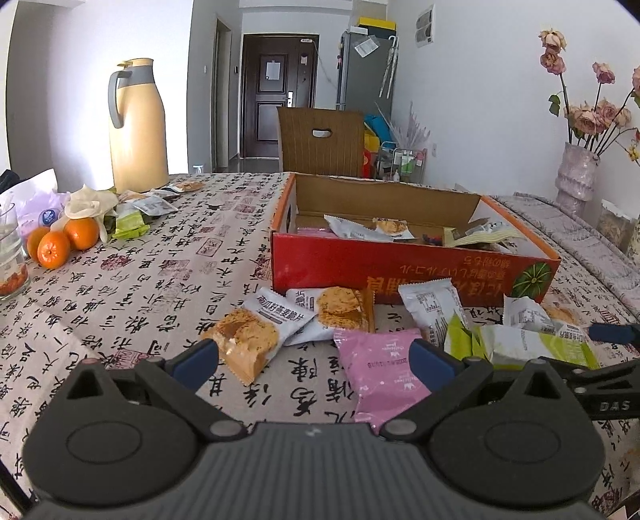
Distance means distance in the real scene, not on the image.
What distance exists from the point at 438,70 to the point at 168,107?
2.296 meters

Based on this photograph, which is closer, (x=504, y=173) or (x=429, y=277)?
(x=429, y=277)

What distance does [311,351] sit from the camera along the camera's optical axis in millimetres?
233

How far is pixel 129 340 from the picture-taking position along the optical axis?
219mm

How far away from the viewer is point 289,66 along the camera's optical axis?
3.876 meters

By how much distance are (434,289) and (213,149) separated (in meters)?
3.664

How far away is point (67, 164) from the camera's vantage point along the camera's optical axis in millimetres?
2335

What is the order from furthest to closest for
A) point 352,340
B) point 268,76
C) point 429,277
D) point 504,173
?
1. point 268,76
2. point 504,173
3. point 429,277
4. point 352,340

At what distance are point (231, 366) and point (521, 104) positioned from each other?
4.613 ft

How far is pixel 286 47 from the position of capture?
12.115ft

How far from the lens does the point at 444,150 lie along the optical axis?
170.9 cm

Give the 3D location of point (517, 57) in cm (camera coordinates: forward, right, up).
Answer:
(83.8, 89.6, 92.9)

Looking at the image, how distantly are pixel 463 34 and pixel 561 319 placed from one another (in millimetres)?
1844

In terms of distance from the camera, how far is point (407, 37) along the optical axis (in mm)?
2068

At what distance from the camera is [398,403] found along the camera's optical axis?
0.564 feet

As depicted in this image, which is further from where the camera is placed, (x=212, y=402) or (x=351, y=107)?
(x=351, y=107)

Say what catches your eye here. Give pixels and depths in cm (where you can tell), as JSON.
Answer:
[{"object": "red box", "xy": [400, 264], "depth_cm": 26.4}, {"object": "glass", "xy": [12, 256]}, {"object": "tablecloth", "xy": [132, 288], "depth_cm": 28.2}]

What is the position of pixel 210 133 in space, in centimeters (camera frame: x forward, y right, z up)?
(310.3, -122.4, 158.0)
